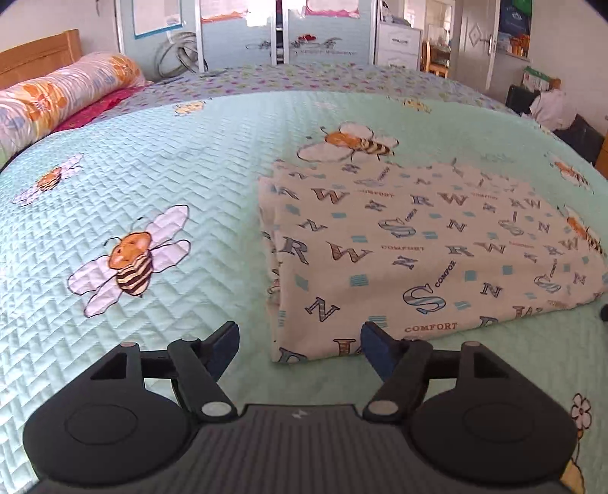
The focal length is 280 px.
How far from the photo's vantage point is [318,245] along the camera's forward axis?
21.7 centimetres

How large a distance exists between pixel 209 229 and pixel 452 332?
0.225 metres

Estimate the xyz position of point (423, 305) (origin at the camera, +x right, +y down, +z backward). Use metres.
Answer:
(0.090, 0.034, -0.188)

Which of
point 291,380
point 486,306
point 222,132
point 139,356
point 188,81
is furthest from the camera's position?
point 188,81

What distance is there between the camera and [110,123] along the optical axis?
1.968ft

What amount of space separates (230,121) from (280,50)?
6.164 feet

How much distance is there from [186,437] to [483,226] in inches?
11.72

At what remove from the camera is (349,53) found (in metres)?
1.803

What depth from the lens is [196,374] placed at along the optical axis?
0.244 ft

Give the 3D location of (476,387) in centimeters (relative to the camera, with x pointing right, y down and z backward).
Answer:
(4.7, 3.5, -5.9)

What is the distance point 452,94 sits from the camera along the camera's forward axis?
0.837 metres

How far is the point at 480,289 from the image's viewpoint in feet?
0.648

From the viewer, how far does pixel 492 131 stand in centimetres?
53.4

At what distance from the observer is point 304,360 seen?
164mm

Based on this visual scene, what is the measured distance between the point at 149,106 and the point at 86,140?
0.835ft

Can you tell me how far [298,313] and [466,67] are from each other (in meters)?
3.267

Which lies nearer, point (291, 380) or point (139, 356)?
point (139, 356)

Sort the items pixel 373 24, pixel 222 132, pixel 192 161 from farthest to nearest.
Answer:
pixel 373 24
pixel 222 132
pixel 192 161

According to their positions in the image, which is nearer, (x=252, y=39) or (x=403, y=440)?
(x=403, y=440)

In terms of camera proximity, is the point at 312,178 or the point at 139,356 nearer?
the point at 139,356

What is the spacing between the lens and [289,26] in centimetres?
163.2

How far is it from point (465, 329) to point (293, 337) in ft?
0.403

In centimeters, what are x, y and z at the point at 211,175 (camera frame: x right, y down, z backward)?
(-10.9, -10.3, -33.3)
